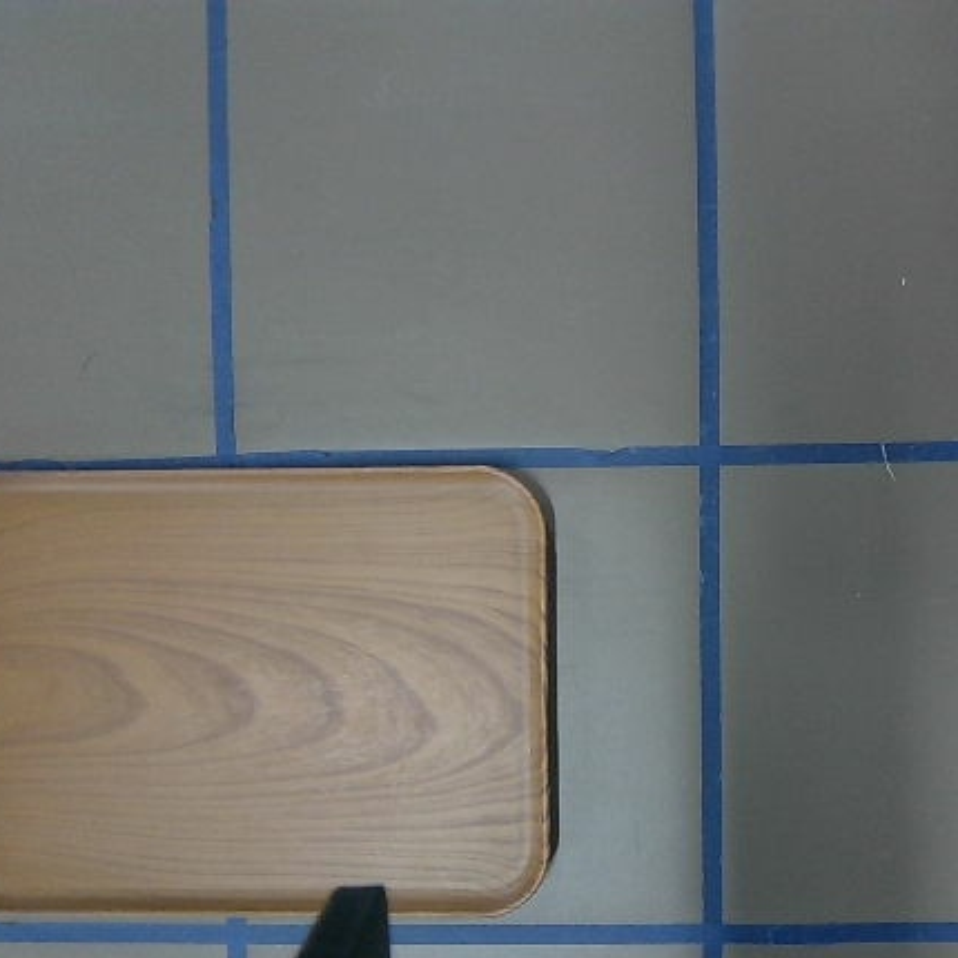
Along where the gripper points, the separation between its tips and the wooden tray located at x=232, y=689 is 14.0 in.
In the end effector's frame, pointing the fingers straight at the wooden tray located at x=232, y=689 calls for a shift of 8.2 in to the left and 2.4 in down.
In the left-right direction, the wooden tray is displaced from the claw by 8.2 in to the left.
